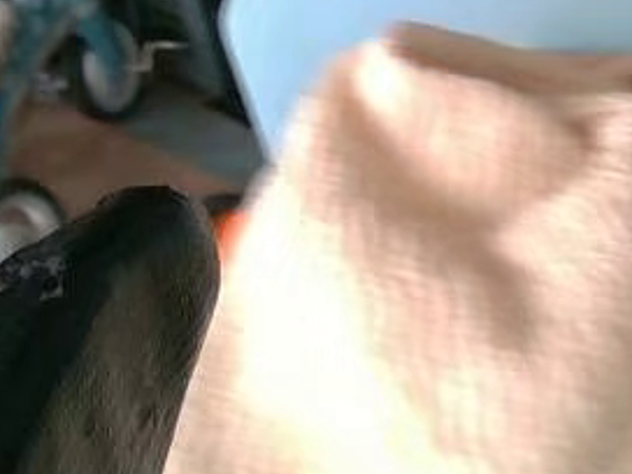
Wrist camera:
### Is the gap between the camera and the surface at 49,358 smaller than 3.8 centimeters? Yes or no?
no

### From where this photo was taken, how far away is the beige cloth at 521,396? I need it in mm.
190 millimeters from the camera.

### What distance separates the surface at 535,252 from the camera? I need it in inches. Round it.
8 inches from the camera.

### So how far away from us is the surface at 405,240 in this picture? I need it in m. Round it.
Looks like 0.22 meters.

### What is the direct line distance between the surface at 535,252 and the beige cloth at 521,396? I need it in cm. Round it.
They're about 3 centimeters apart.

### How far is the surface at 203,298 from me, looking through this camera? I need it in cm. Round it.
About 11 centimeters.

